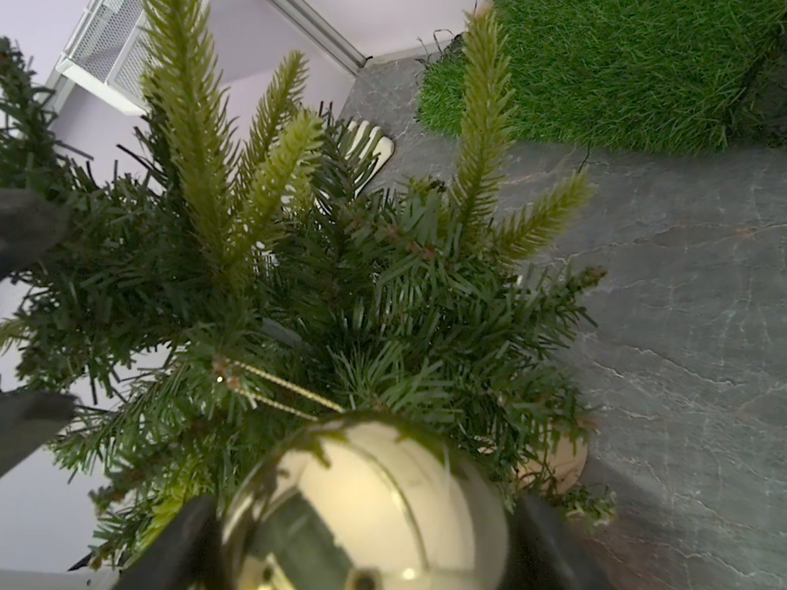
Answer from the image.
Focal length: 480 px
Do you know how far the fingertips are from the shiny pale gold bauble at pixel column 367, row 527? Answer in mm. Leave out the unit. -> 25
